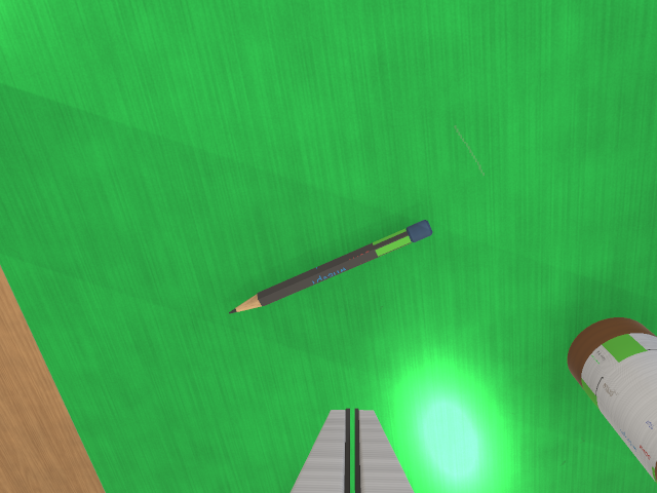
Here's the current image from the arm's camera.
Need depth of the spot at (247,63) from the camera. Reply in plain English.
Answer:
Its depth is about 19.0 cm.
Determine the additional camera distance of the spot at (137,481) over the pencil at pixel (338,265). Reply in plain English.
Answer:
It's 6.1 cm farther away.
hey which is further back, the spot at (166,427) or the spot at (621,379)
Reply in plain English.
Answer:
The spot at (166,427) is further.
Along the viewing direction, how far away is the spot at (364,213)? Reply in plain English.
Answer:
21.4 cm from the camera.
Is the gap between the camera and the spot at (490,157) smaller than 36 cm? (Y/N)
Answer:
Y.
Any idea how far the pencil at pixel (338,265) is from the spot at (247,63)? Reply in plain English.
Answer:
Somewhere around 9.7 cm.
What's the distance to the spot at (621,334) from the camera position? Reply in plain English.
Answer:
The spot at (621,334) sits about 22.1 cm away.
